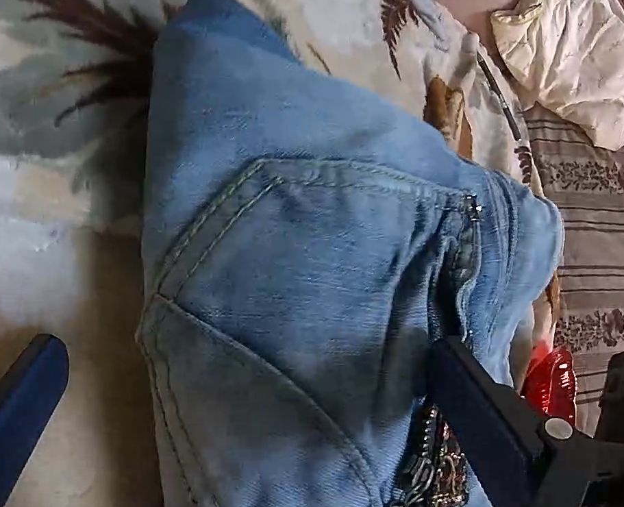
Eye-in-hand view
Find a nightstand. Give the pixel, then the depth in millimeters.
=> Nightstand not visible.
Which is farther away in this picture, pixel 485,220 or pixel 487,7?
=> pixel 487,7
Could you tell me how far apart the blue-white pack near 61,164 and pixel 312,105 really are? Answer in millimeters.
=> Not in this picture.
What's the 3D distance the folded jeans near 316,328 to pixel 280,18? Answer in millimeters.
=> 186
